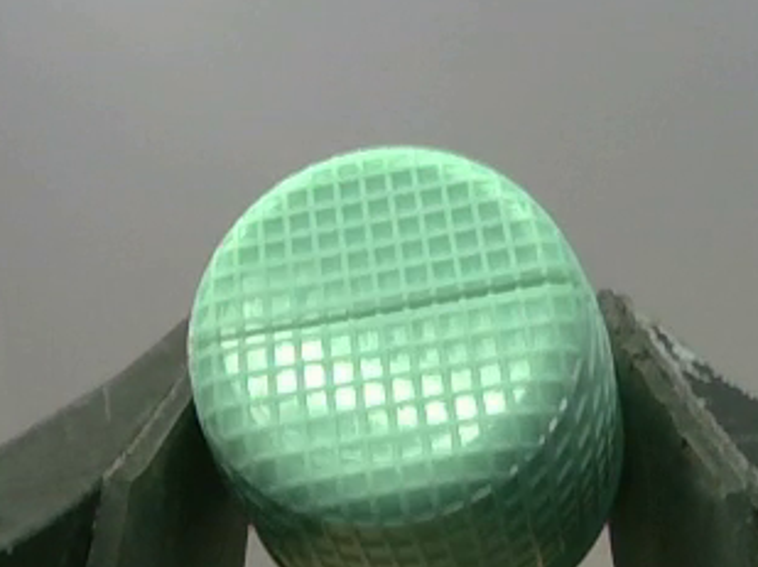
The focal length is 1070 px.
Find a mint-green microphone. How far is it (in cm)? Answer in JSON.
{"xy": [401, 364], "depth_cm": 9.8}
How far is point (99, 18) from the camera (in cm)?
78.9
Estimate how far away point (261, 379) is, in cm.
9.9
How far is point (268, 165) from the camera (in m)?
0.76
